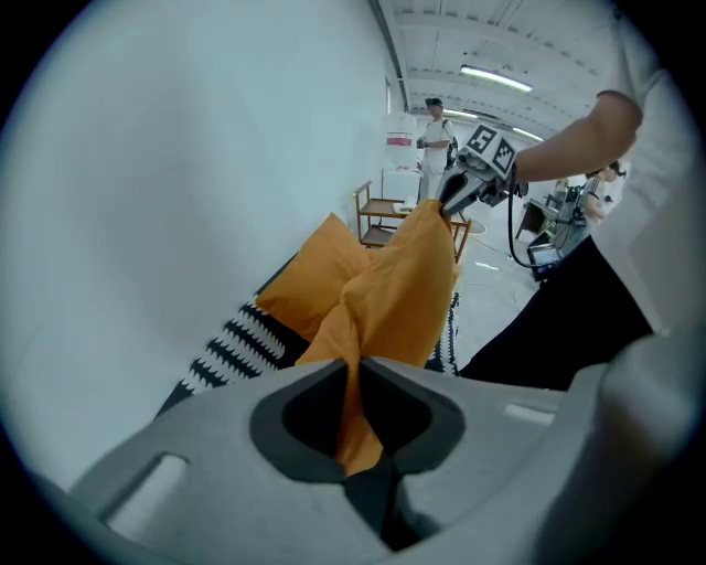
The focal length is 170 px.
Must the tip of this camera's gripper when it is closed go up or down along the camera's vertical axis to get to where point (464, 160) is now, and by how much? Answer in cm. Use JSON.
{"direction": "up", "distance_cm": 29.3}

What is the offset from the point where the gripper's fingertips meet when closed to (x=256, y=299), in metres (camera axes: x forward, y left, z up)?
(0.320, 0.270, 0.002)

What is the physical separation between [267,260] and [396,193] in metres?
1.16

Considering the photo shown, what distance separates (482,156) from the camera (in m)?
0.21

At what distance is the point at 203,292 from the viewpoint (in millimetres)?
283

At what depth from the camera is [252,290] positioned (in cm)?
42.2

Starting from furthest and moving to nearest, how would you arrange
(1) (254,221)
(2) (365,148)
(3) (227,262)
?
(2) (365,148) > (1) (254,221) > (3) (227,262)

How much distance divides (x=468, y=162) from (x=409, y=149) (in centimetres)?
107.0

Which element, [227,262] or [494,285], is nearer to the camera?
[227,262]

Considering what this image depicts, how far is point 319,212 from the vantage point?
702 millimetres

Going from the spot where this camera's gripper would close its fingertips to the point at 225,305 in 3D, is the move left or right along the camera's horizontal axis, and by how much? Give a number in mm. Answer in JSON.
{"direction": "left", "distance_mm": 305}

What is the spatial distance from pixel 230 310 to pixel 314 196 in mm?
532

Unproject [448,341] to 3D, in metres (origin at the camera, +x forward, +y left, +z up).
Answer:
(0.625, -0.417, -0.256)

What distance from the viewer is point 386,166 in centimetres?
108.7

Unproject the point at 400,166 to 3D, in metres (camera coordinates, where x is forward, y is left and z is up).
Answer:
(1.071, -0.380, 0.863)

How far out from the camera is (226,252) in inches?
12.84

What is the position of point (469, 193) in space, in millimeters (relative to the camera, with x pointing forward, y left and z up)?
(253, -225, 166)

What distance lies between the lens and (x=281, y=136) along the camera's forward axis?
37.7 cm

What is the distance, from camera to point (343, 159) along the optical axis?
2.653ft

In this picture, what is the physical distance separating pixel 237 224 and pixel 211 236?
0.07m

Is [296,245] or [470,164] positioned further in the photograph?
[296,245]

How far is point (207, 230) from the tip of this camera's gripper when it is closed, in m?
0.37

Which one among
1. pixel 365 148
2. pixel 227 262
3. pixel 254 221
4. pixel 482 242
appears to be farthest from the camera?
pixel 482 242

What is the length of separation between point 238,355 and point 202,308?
15.3 centimetres

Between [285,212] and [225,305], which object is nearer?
[225,305]

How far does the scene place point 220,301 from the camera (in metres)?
0.33

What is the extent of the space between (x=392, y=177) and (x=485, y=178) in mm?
1095
